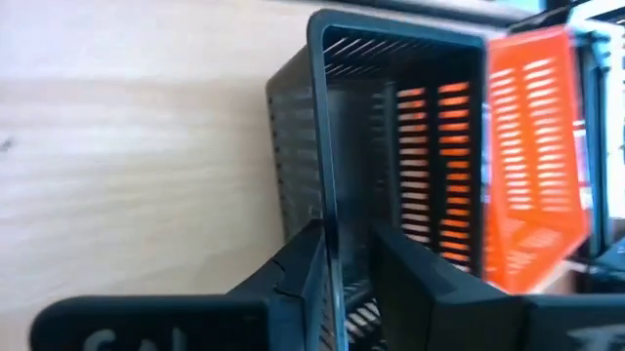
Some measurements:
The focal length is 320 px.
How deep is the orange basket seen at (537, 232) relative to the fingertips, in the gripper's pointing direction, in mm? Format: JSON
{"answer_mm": 129}
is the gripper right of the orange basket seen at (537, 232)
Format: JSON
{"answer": false}
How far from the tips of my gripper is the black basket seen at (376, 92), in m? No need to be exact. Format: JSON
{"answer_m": 0.11}
